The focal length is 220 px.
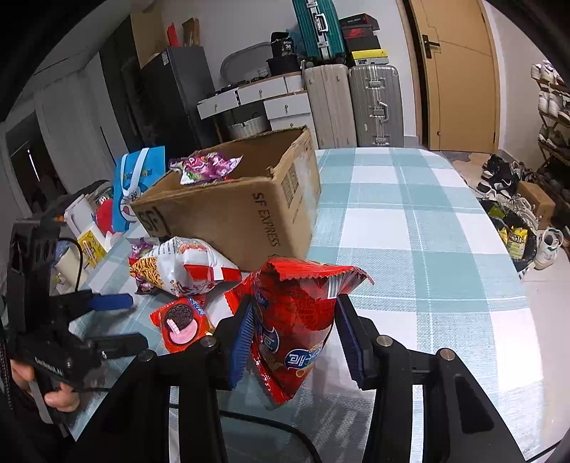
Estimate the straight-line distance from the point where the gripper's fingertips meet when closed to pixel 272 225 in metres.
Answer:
0.082

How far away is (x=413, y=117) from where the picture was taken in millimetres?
1663

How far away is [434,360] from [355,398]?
93mm

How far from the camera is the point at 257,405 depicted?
137 mm

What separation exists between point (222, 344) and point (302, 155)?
0.216 meters

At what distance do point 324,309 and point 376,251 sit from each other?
15.0 cm

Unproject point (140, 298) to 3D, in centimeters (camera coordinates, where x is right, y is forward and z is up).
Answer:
(-22.7, 25.6, -7.4)

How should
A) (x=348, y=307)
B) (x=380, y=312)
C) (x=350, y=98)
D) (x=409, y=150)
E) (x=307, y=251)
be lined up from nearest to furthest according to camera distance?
(x=348, y=307) < (x=380, y=312) < (x=307, y=251) < (x=409, y=150) < (x=350, y=98)

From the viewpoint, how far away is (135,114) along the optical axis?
6.083ft

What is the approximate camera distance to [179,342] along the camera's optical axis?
0.514ft

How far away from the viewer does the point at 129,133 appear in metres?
2.058

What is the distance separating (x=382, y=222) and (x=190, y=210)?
0.757 feet

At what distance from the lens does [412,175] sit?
352 mm

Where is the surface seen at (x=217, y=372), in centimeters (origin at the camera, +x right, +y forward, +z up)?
(-2.7, 6.3, -4.3)

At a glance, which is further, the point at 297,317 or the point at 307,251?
the point at 307,251

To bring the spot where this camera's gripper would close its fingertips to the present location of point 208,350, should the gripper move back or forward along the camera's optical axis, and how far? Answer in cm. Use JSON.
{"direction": "back", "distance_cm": 5.9}

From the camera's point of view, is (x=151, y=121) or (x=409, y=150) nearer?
(x=409, y=150)

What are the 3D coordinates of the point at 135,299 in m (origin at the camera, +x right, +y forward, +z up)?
(-0.239, 0.257, -0.078)

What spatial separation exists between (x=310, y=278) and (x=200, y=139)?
2280 millimetres

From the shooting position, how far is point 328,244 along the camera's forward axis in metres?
0.261

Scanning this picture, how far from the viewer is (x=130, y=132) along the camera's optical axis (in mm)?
2042

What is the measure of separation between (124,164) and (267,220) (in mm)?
699

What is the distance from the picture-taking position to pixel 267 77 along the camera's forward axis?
4.898 ft

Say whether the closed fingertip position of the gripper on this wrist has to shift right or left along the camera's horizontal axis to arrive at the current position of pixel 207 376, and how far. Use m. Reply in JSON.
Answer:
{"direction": "left", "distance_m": 0.029}

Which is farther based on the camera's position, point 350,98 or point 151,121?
point 151,121

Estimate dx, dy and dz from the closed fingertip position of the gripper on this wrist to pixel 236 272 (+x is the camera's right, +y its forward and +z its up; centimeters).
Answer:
(-6.3, 9.5, 1.0)

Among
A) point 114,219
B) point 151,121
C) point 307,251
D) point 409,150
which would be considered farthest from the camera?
point 151,121
